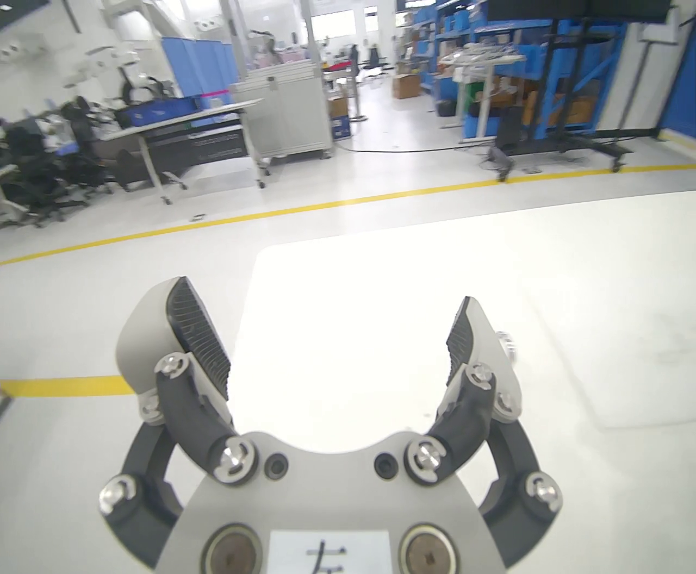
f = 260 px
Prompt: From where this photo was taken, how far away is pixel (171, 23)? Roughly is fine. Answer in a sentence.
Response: I'd estimate 4.4 m.

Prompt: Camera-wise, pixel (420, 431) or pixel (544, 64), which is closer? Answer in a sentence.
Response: That would be pixel (420, 431).

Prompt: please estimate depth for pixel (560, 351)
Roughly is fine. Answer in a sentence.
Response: It's about 0.3 m away.

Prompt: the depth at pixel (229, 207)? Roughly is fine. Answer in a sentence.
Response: The camera is 2.4 m from pixel (229, 207).

